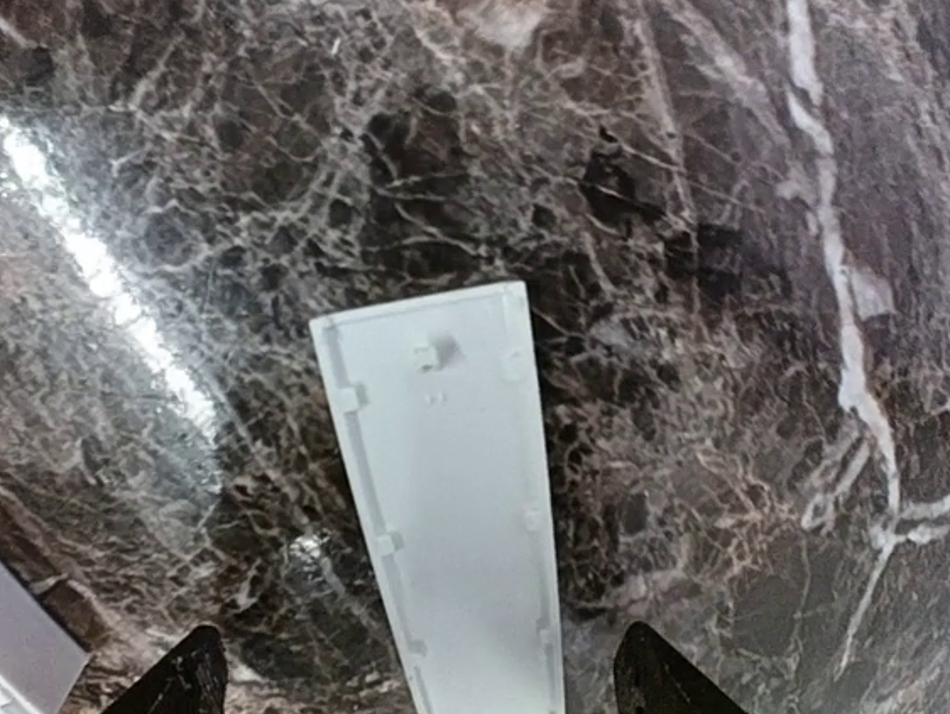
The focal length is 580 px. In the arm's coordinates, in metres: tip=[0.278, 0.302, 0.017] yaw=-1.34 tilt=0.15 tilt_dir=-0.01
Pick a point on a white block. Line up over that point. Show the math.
White block: at (443, 452)
Spot straight below the gripper: (420, 651)
Error right in the image ≈ 0.003 m
Error up in the image ≈ 0.040 m
Image right, in the arm's axes = (cos(yaw), sin(yaw)) = (cos(-1.34), sin(-1.34)) = (0.229, -0.973)
Image up, in the arm's axes = (-sin(yaw), cos(yaw)) = (0.973, 0.229)
Move = error right × image right + error up × image up = 0.003 × (0.229, -0.973) + 0.040 × (0.973, 0.229) = (0.040, 0.006) m
Target = tip + move = (0.278, 0.302) + (0.040, 0.006) = (0.318, 0.308) m
Length of the move = √(0.040² + 0.006²) = 0.040 m
Lined up already (within 0.02 m)? 0.040 ≥ 0.02, so no
